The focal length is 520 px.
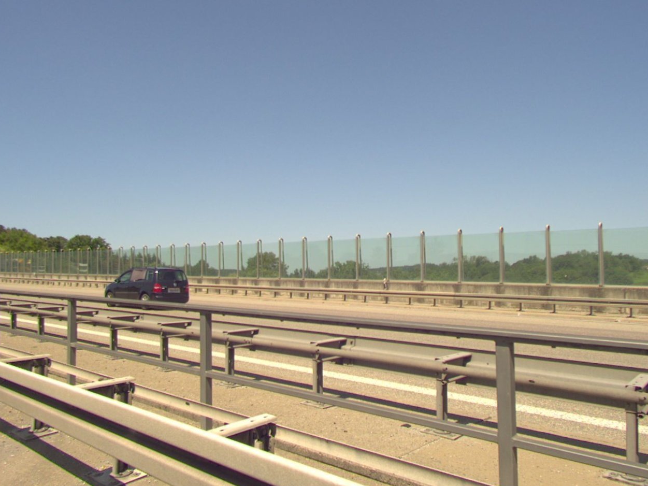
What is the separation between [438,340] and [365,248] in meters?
17.0

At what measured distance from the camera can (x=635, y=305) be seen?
19077 millimetres

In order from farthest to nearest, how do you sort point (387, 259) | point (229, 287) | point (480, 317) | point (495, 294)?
point (387, 259) → point (495, 294) → point (480, 317) → point (229, 287)

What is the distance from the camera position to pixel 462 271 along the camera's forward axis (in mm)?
24762

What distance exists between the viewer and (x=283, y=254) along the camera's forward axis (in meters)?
32.6

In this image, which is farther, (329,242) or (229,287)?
(329,242)

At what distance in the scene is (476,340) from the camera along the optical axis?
1174 cm

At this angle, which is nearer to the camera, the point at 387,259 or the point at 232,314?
the point at 232,314

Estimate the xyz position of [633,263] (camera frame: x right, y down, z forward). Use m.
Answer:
(11.95, 0.79, 20.37)

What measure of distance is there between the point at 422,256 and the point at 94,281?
34.3 metres

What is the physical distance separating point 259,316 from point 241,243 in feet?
59.2

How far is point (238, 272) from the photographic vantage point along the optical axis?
1375 inches

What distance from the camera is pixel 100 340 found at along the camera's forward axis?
10294 millimetres

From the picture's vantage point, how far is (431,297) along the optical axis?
2420 centimetres

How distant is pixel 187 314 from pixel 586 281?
15903 millimetres

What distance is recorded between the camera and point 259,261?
1328 inches

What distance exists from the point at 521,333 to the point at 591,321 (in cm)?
665

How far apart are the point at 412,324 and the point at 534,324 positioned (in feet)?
13.9

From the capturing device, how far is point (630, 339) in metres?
12.6

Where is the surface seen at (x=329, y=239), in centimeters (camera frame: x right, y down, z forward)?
(29, -18, 2993)

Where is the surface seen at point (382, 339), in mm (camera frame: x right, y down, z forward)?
(1303, 2093, 11578)

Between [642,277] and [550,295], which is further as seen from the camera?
[550,295]

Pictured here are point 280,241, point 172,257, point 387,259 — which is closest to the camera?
point 387,259
